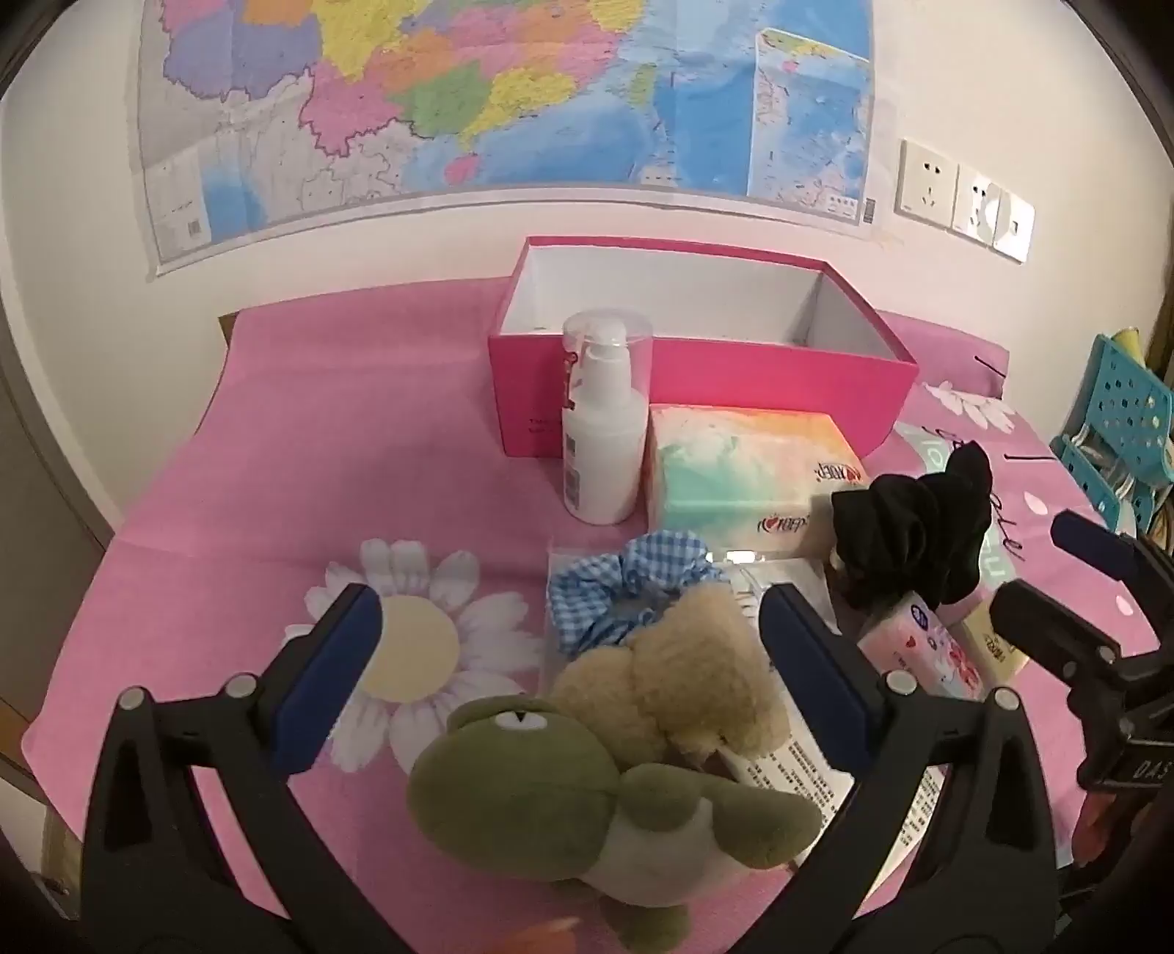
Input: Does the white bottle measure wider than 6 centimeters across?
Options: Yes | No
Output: No
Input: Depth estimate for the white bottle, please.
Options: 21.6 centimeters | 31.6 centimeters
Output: 21.6 centimeters
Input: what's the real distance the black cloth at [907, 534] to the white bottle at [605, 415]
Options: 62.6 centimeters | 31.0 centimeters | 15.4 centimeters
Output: 15.4 centimeters
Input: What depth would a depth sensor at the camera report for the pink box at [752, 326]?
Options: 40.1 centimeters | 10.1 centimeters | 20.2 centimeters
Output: 40.1 centimeters
